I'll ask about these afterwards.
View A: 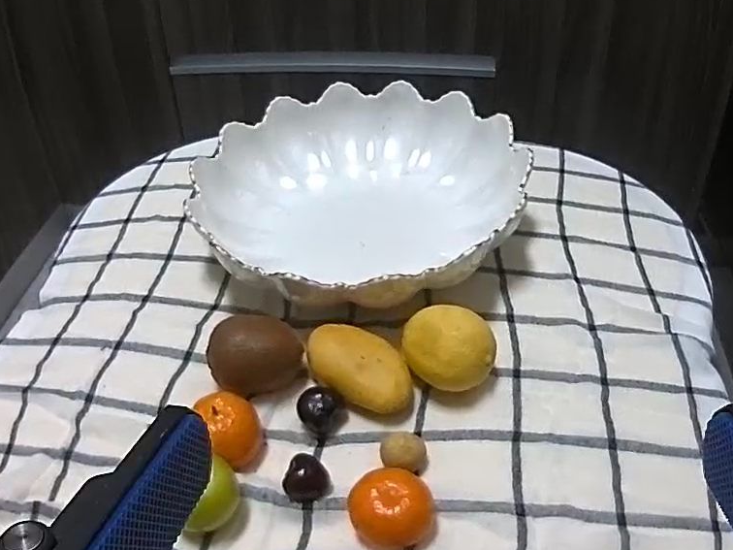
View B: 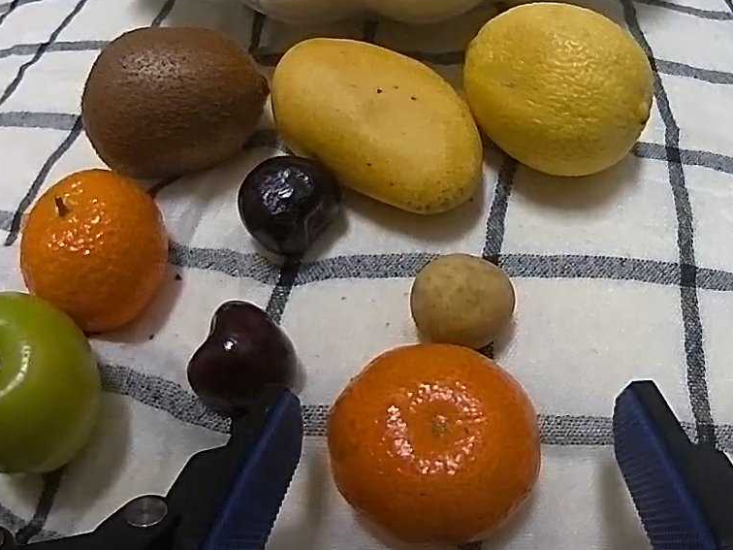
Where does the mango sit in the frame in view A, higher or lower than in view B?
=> lower
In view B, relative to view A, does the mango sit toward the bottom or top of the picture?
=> top
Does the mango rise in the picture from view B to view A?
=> no
